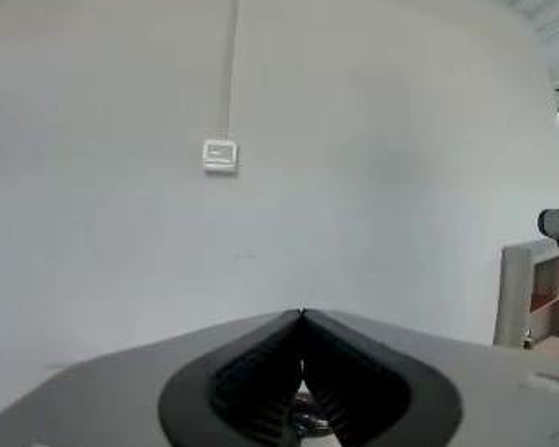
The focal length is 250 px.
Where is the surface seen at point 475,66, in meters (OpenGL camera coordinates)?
(0.861, 0.678, -0.766)

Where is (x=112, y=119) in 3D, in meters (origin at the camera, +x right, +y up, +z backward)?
(-0.478, 0.278, -0.605)

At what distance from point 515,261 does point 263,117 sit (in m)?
1.046

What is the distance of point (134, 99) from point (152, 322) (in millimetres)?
619

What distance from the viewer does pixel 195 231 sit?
651 millimetres

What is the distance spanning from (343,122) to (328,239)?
1.168 ft

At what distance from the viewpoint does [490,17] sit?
78.7cm

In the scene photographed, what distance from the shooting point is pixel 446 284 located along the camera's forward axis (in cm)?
75.8

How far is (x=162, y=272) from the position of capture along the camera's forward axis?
25.30 inches

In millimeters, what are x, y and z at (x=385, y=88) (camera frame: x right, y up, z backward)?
(349, 450, -708)

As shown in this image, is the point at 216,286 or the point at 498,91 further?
the point at 498,91

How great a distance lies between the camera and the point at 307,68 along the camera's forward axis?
2.204 ft

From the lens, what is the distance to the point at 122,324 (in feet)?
2.072

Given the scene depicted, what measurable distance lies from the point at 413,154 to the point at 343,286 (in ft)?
1.588

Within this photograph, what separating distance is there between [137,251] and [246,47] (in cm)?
66.7

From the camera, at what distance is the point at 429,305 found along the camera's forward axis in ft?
2.462

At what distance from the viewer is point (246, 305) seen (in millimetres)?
674

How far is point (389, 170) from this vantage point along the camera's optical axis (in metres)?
0.718

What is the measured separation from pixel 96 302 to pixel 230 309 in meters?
0.379

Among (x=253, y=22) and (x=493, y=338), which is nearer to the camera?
(x=253, y=22)
